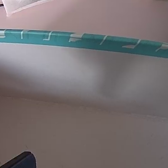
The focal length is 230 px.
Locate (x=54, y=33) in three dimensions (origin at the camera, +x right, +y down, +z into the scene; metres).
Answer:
(-0.019, -0.031, 0.142)

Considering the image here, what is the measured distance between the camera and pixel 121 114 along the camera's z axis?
9.10 inches

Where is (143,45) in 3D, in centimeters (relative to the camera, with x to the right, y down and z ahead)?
(3.5, -2.3, 13.2)

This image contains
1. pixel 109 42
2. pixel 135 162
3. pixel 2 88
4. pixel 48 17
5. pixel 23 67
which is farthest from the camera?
pixel 48 17

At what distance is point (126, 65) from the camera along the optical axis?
0.503 feet

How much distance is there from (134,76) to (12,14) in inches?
9.43

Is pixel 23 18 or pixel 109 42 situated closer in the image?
pixel 109 42

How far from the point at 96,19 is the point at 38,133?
16.2 centimetres

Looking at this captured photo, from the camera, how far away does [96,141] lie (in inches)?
8.74

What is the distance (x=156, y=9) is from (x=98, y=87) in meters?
0.171

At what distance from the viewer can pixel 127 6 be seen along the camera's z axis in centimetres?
30.4

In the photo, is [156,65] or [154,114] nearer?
[156,65]

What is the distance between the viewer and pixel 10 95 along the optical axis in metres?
0.249

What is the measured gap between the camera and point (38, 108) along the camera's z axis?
0.804 feet

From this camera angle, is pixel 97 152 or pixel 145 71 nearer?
pixel 145 71

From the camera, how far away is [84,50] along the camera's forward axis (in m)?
0.148

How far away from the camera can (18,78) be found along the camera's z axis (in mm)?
207

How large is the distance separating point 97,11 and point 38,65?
6.40 inches

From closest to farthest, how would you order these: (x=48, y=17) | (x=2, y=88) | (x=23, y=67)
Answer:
(x=23, y=67)
(x=2, y=88)
(x=48, y=17)

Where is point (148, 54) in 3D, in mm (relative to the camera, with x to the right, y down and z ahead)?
(39, -19, 138)

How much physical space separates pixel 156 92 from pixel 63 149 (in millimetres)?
106

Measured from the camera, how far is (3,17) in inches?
12.93

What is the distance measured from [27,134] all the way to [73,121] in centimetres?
5.0
